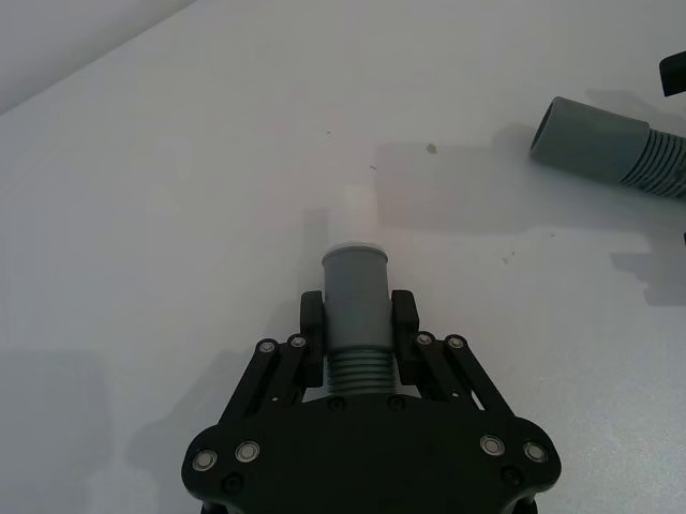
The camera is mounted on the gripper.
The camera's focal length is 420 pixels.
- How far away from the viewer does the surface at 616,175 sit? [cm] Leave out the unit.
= 18.0
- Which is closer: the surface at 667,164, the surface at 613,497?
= surface at 613,497
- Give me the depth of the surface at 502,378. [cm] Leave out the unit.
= 15.8
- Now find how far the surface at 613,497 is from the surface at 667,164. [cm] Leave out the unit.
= 13.0
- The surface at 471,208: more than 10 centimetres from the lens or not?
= yes
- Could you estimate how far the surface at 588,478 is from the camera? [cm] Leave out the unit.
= 14.4
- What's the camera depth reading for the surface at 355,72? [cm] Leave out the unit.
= 22.7
